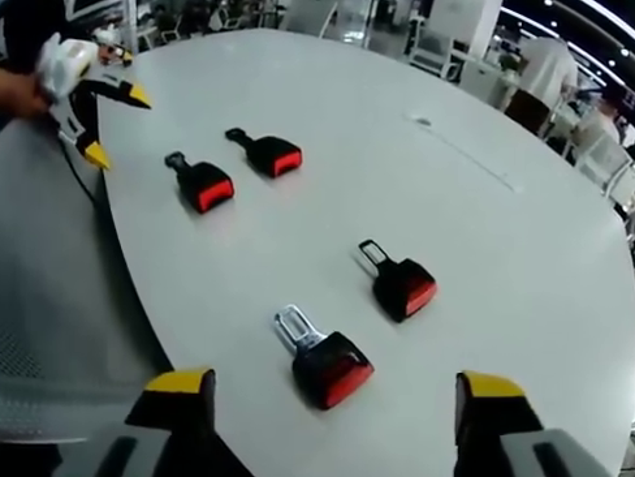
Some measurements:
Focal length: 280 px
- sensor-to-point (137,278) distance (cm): 23.3
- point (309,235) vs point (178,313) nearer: point (178,313)
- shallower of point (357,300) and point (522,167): point (357,300)
